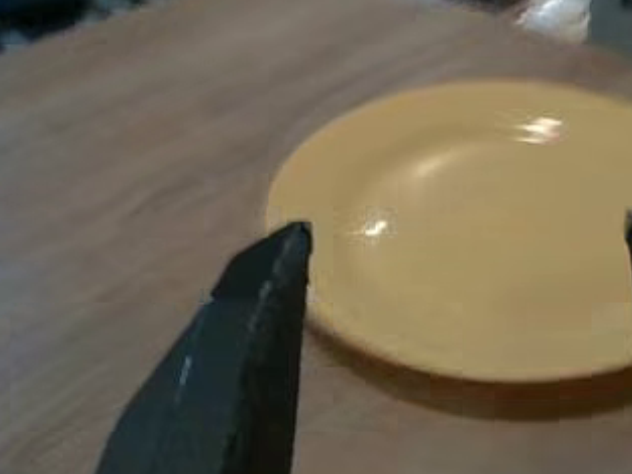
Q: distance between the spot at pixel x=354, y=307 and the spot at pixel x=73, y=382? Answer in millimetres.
Approximately 107 mm.
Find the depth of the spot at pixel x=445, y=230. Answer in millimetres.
Approximately 351 mm.
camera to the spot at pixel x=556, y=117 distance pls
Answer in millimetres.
Approximately 402 mm.
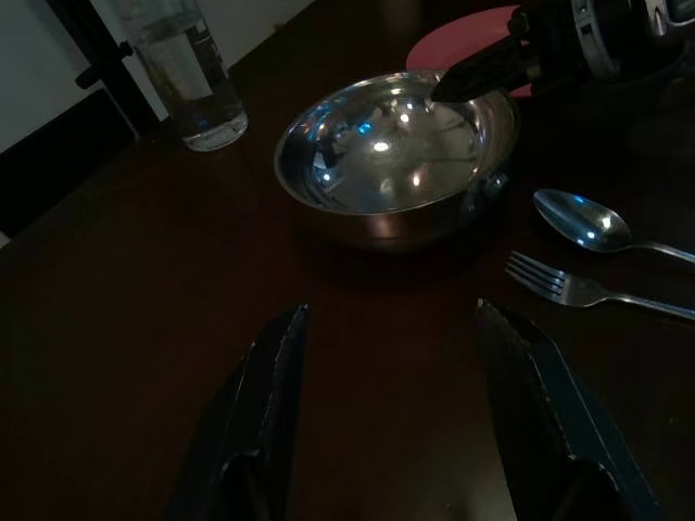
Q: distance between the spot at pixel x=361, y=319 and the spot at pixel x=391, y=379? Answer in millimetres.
Approximately 45 mm.
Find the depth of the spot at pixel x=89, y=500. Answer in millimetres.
Approximately 241 mm.
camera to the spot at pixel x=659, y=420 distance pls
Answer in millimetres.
Approximately 201 mm.
